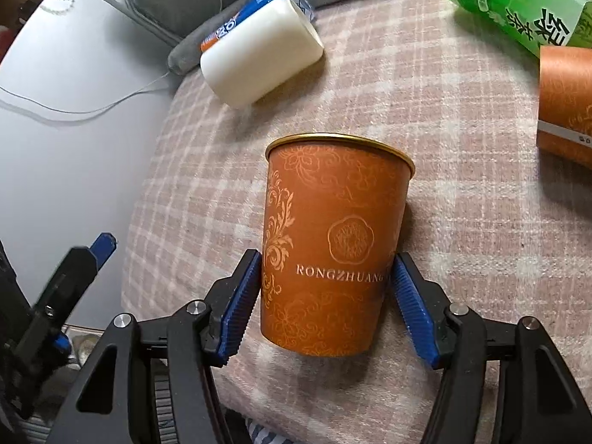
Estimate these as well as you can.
Q1. Check whether the width of the orange paper cup at (338, 246) is under 3cm. Answer yes or no.
A1. no

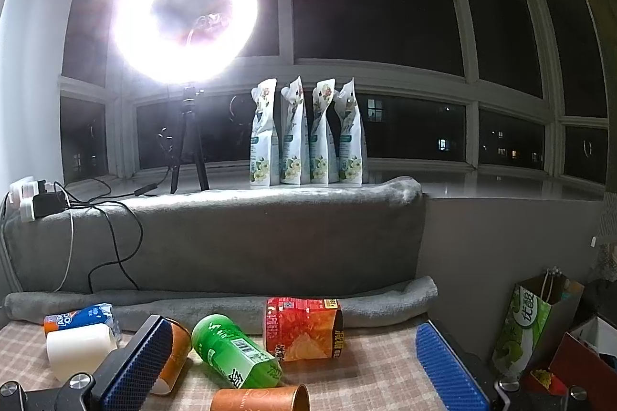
Q2. Check whether the width of the red snack canister at (302, 328) is under 20cm. Answer yes or no.
A2. yes

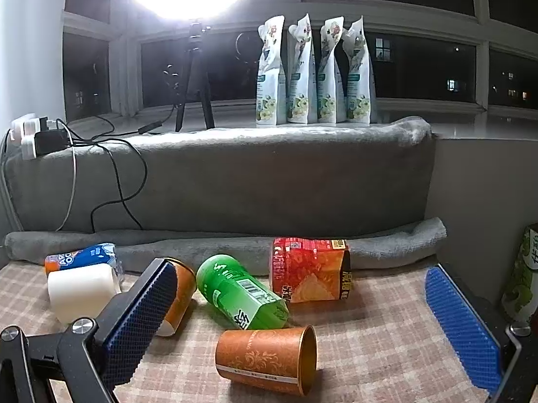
Q3. Check whether the width of the red snack carton at (310, 269) is under 7cm. Answer yes or no.
A3. no

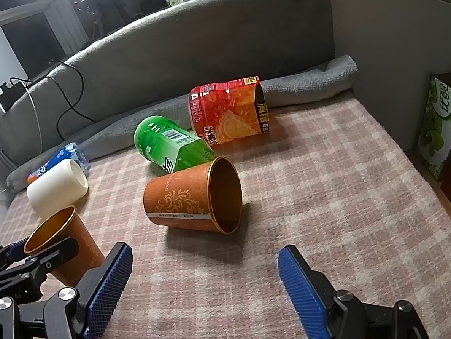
Q4. Check whether the width of the red bottle at (227, 113) is under 4cm. Answer yes or no.
A4. no

